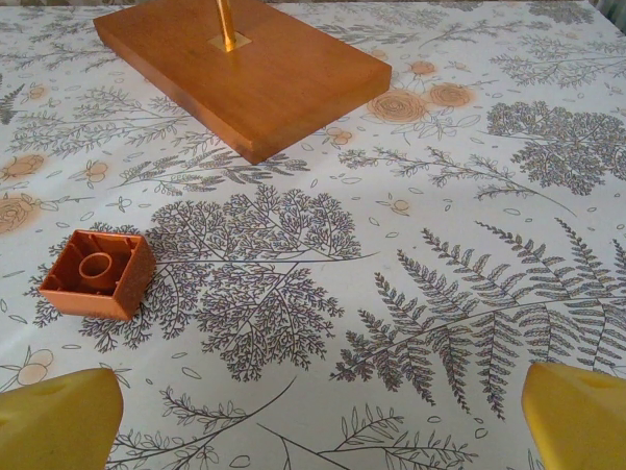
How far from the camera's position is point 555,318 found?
6.92 inches

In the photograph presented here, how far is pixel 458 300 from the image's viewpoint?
182mm

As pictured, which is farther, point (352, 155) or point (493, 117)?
point (493, 117)

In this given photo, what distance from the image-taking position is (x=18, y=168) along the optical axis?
23.8cm

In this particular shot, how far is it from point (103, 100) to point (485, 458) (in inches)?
11.93

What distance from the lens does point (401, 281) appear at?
18.8 cm

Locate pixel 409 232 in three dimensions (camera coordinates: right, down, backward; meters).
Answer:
(0.049, -0.001, -0.206)

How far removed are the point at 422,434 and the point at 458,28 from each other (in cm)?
33.4

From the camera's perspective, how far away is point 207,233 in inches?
8.14

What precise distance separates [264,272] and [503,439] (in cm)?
11.7

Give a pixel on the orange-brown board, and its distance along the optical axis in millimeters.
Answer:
[243, 70], 273 millimeters

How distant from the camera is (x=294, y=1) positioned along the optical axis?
15.59 inches

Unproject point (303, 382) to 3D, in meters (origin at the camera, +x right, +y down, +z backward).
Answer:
(-0.004, 0.058, -0.159)

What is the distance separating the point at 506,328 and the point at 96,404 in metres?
0.156

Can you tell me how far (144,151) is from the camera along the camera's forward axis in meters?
0.247

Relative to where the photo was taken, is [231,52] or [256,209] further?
[231,52]

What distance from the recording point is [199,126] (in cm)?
26.2

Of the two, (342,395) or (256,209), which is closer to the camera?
(342,395)
